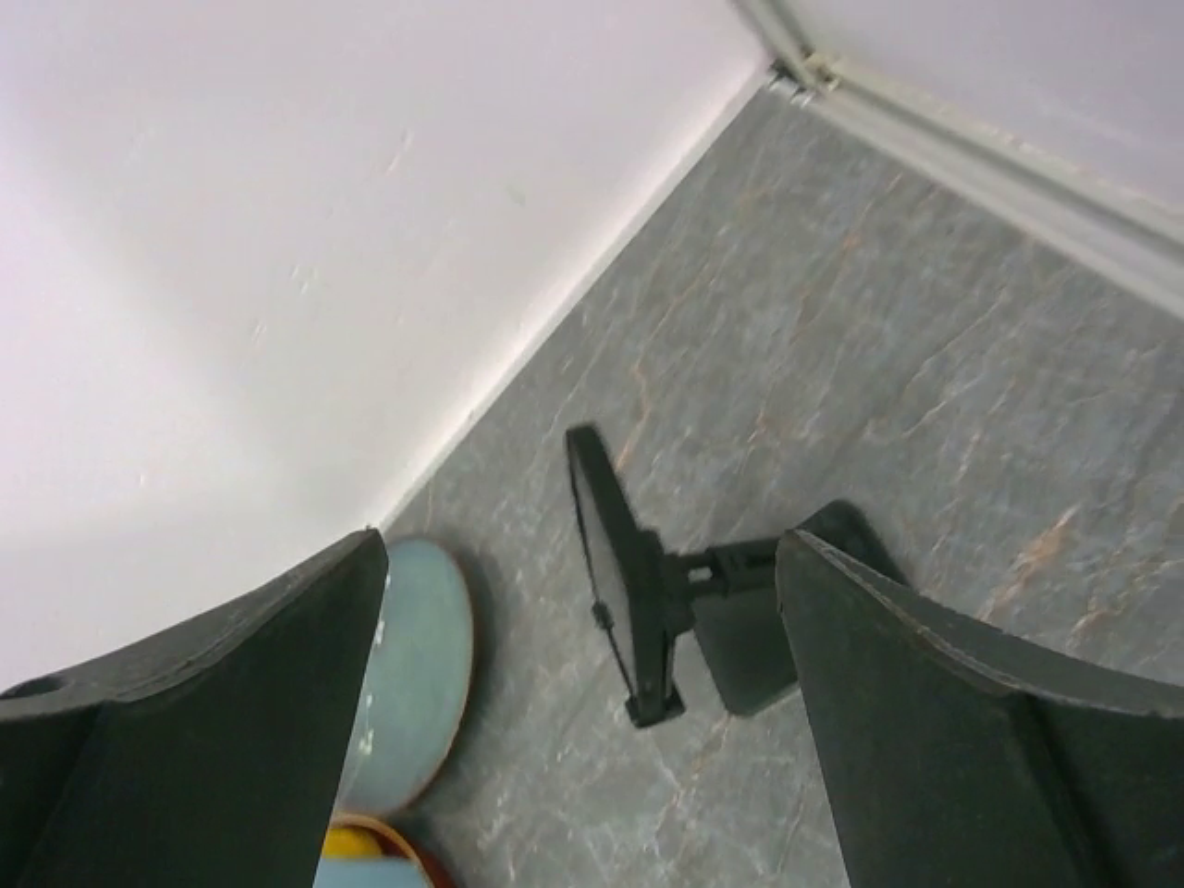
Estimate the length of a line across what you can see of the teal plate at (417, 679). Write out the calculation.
Physical span ≈ 19.1 cm
Edges: (388, 813), (442, 550)
Span in the image = sqrt((442 - 388)^2 + (813 - 550)^2) = 268 px
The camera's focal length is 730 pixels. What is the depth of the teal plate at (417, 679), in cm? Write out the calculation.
Depth = focal length * physical span / span in the image = 730 * 19.1 / 268 = 52.0 cm
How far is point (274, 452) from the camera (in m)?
0.622
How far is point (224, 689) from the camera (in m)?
0.084
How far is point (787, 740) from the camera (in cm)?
36.2
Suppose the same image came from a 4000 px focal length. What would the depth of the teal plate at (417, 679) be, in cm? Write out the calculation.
Depth = focal length * physical span / span in the image = 4000 * 19.1 / 268 = 285.1 cm
